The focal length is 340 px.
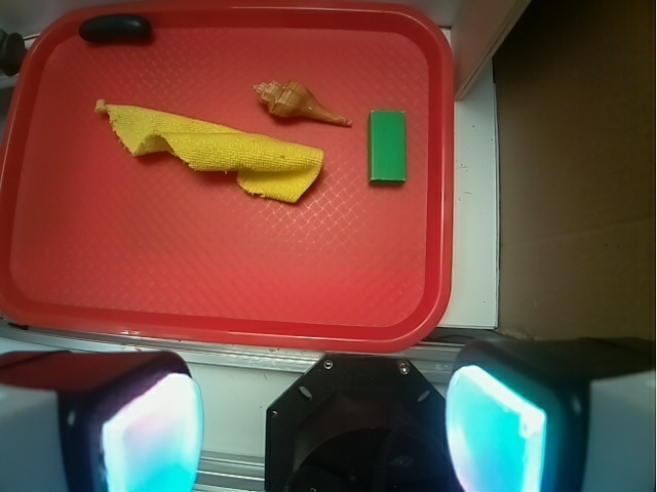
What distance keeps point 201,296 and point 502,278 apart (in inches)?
10.12

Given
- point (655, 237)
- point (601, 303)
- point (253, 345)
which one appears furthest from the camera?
point (253, 345)

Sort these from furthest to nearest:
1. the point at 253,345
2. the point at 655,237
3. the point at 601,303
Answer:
the point at 253,345 → the point at 601,303 → the point at 655,237

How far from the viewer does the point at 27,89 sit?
30.7 cm

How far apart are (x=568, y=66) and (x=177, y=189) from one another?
0.309 m

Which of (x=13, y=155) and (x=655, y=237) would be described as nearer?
(x=655, y=237)

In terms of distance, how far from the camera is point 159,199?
0.299 metres

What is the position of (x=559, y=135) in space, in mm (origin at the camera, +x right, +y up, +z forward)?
(165, 77, 213)

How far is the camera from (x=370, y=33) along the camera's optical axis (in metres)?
0.308

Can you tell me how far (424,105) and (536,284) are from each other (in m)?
0.179

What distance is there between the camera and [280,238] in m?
0.293

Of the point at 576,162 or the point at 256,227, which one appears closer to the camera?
the point at 576,162

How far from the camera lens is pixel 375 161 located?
0.941 feet

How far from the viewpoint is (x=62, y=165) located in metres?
0.306

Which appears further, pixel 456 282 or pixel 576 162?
pixel 456 282

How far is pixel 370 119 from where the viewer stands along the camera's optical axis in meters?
0.291

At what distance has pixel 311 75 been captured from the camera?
0.305 metres

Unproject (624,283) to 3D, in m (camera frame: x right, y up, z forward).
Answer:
(0.161, -0.017, 0.160)

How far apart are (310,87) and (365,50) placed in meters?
0.063

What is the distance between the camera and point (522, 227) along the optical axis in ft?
0.847

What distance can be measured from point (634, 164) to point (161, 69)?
0.366 metres

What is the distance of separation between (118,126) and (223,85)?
101mm

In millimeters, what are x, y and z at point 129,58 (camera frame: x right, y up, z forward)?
(-177, 187, 313)
